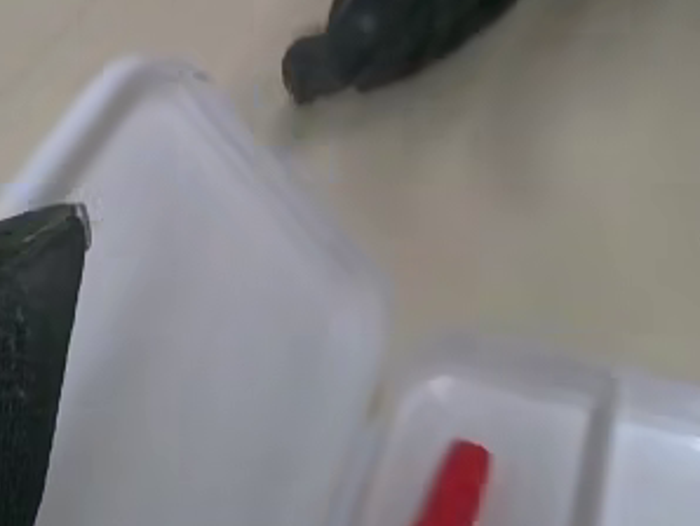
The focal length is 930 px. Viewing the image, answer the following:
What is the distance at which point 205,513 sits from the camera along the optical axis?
0.172 m

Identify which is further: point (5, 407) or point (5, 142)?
point (5, 142)

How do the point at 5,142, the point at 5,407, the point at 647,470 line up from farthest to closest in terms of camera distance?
the point at 5,142, the point at 647,470, the point at 5,407

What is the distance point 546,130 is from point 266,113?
84 mm

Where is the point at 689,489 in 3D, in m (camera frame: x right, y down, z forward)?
(0.071, 0.047, 0.202)

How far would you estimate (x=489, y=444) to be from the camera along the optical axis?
0.685ft

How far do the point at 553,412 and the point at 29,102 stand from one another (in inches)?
7.64

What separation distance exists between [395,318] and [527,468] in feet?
0.164

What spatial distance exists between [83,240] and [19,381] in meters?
0.024

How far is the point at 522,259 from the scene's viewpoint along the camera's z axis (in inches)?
9.64

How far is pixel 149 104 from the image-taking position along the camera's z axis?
0.173m

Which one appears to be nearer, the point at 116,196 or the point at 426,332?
the point at 116,196

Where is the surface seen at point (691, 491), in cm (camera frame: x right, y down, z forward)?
(7.1, 4.7, 20.2)

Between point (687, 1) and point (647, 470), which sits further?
point (687, 1)

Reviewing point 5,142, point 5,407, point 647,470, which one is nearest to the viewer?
point 5,407

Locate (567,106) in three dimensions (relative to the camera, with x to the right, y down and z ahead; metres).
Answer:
(0.065, -0.047, 0.279)

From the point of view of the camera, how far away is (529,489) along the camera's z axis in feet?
0.664

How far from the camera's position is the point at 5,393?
7.8 cm

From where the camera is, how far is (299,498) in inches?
7.69

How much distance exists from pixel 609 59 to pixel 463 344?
119 millimetres

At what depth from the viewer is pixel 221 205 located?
186mm

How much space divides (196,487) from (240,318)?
3.3cm

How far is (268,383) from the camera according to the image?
190 millimetres
